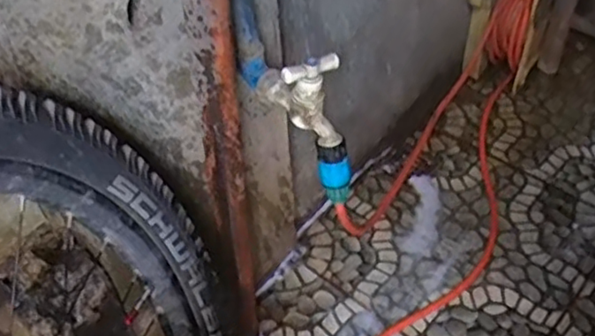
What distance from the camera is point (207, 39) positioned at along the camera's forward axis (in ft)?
1.787

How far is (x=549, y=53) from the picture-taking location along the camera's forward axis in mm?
1261

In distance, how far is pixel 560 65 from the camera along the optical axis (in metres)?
1.289

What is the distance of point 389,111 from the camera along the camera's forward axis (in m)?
1.120

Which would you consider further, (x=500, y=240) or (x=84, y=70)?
(x=500, y=240)

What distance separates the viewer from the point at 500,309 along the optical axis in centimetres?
93.5

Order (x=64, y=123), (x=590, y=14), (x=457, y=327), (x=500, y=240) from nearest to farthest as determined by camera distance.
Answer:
1. (x=64, y=123)
2. (x=457, y=327)
3. (x=500, y=240)
4. (x=590, y=14)

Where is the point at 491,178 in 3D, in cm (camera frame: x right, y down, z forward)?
(34.4, 1.8, 112.7)

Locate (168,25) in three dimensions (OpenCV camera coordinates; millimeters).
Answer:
(-121, -133, 594)

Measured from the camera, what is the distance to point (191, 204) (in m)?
0.742

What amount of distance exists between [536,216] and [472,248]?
0.406 feet

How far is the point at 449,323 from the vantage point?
925 mm

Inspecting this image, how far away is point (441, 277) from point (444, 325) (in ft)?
0.285

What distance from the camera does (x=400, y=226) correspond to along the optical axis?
1.059m

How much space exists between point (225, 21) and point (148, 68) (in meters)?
0.104

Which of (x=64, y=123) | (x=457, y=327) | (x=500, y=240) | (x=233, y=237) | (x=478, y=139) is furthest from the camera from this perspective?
(x=478, y=139)

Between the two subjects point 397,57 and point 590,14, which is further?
point 590,14

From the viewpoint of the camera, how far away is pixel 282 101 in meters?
0.665

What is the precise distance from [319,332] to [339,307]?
0.053 metres

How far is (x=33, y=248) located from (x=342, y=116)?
20.61 inches

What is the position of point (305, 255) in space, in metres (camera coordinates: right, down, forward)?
(0.012, 0.140, 1.024)

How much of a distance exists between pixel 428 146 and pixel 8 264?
2.552 feet

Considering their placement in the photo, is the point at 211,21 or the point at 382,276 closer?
the point at 211,21
